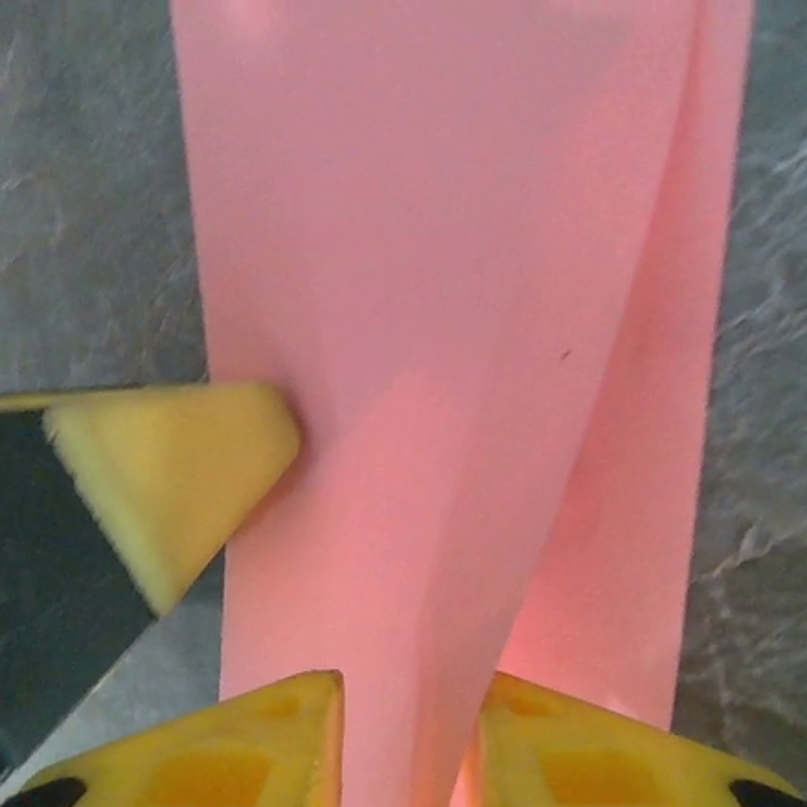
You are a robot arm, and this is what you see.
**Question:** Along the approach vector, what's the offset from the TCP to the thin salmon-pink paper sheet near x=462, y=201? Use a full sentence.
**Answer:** The remaining forward travel before the fingers are even with the thin salmon-pink paper sheet near x=462, y=201 is 3.9 centimetres.

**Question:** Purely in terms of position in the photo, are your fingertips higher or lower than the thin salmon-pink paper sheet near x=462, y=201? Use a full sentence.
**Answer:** In the photo, the fingertips appear lower than the thin salmon-pink paper sheet near x=462, y=201.

